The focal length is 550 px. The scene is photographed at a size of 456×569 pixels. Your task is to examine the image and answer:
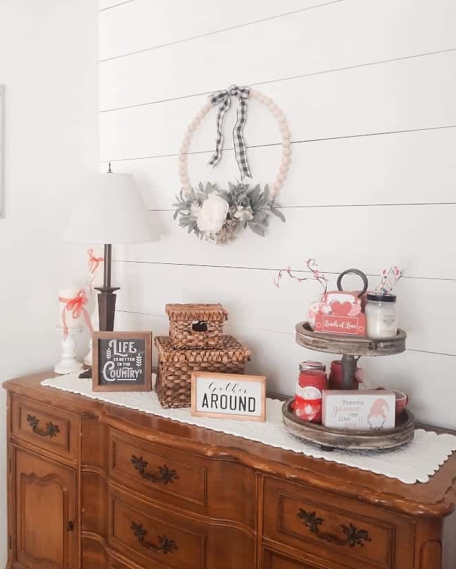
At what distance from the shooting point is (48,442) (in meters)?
1.76

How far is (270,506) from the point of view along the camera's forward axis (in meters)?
1.26

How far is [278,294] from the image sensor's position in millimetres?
1796

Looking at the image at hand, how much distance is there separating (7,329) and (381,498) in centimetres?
142

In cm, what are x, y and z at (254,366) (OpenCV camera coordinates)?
(9, 28, 187)

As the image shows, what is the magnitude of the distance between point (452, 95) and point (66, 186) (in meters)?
1.40

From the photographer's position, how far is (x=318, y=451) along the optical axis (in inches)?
50.9

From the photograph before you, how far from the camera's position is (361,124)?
159cm

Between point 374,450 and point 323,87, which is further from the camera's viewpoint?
point 323,87

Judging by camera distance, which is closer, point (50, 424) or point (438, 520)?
point (438, 520)

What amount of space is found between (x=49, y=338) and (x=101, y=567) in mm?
850

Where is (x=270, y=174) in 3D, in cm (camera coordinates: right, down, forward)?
(14, -36, 178)

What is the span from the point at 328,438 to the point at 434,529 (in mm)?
290

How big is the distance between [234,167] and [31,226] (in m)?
0.78

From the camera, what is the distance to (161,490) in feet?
4.70

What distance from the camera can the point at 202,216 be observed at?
178 centimetres

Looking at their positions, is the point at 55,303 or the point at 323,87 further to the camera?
the point at 55,303

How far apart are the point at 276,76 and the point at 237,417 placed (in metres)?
1.06

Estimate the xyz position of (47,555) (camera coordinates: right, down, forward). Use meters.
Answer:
(-0.59, 0.89, 1.79)

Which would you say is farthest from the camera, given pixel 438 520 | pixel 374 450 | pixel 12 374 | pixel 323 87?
pixel 12 374

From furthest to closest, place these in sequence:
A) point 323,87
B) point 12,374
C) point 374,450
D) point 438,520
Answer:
point 12,374 > point 323,87 > point 374,450 > point 438,520

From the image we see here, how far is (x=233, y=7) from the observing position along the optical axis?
1.84 metres

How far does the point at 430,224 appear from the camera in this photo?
4.93 feet
